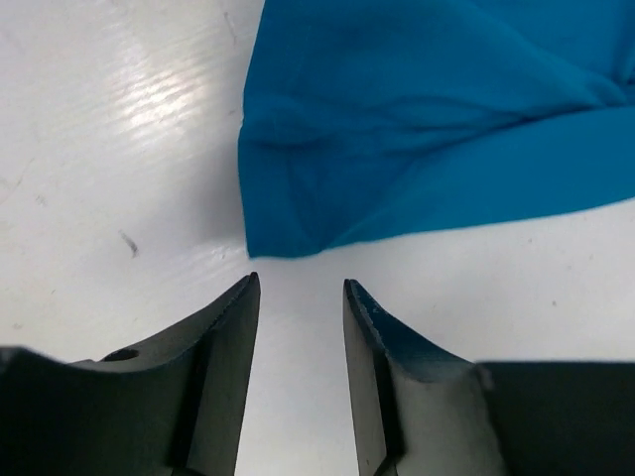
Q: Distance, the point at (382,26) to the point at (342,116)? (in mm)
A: 39 mm.
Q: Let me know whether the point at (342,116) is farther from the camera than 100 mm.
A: Yes.
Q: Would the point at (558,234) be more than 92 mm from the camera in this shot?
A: Yes.
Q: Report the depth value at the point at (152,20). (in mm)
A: 150 mm.
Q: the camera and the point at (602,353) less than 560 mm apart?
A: Yes.
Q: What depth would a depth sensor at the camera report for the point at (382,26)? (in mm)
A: 157 mm.
